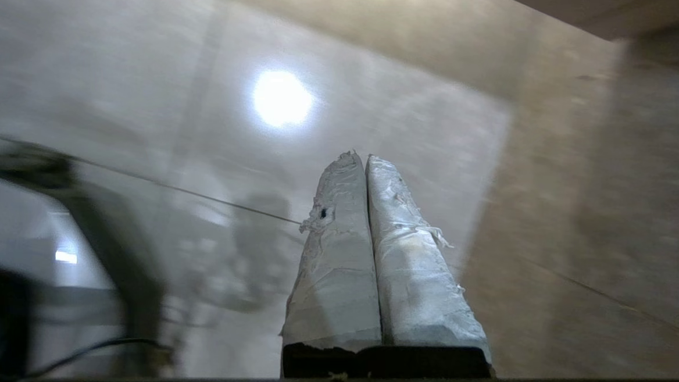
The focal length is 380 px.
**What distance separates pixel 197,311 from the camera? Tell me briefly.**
It's roughly 23.2 inches from the lens.

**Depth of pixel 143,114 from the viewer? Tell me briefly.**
About 21.5 inches.

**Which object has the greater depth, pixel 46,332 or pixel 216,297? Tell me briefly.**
Pixel 216,297, it's more distant.

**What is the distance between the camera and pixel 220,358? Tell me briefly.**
Pixel 220,358 sits about 23.5 inches away.

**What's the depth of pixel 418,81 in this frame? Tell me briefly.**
Roughly 24.1 inches from the viewpoint.

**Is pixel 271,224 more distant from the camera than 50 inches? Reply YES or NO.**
NO.

